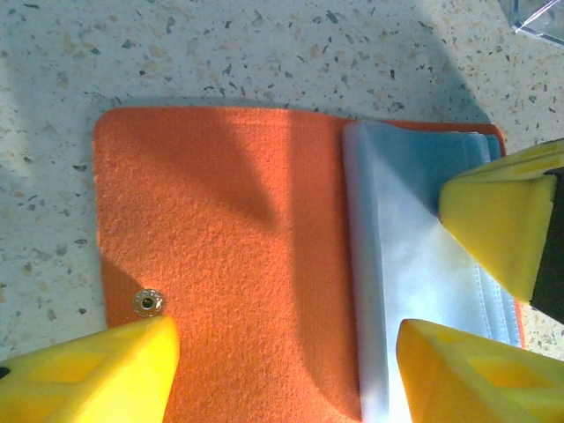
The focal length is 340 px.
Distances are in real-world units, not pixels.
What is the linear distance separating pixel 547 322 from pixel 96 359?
0.168 m

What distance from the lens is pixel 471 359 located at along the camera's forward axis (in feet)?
0.224

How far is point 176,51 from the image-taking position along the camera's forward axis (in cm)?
10.1

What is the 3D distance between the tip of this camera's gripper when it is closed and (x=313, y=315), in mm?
17

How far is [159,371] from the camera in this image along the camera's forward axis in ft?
0.268

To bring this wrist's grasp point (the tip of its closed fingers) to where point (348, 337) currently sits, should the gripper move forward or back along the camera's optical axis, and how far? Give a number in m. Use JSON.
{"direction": "forward", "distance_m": 0.018}

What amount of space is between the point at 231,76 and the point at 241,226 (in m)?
0.047

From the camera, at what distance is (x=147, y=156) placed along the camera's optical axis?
0.313 ft

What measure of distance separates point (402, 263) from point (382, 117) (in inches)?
2.04

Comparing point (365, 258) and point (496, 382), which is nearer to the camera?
point (496, 382)

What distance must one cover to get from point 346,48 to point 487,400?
10.9cm

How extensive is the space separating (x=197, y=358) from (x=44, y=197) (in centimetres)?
5.9

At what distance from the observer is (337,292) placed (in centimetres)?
11.1

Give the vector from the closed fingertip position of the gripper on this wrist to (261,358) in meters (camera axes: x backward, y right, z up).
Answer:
(-0.010, -0.007, -0.010)

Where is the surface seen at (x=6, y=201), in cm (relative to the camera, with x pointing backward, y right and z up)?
(-8.6, -7.0, 0.2)

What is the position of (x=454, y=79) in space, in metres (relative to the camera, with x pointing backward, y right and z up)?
(-0.134, 0.068, 0.052)

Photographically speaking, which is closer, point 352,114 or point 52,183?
point 52,183

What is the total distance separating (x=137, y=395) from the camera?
0.230 feet

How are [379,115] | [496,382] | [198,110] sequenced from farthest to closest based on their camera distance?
[379,115]
[198,110]
[496,382]

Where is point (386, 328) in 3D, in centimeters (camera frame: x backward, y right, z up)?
(-11.1, 3.4, -3.8)

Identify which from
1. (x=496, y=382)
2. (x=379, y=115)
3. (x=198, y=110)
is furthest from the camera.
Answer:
(x=379, y=115)

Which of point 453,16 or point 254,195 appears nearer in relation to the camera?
point 254,195

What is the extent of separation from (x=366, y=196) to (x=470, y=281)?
2.12 inches

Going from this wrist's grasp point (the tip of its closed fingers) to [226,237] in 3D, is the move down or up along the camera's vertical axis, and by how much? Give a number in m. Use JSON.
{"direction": "up", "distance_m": 0.026}

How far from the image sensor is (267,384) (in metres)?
0.103

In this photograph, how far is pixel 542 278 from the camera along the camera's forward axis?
0.087 metres

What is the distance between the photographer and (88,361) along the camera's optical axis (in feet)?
0.232
